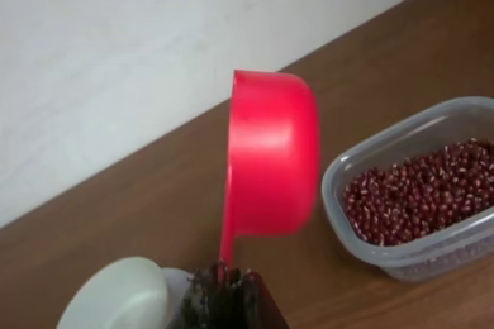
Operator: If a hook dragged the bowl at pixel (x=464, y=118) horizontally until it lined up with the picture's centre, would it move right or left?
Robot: left
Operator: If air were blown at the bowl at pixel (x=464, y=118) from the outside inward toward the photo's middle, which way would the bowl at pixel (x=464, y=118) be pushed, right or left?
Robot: left
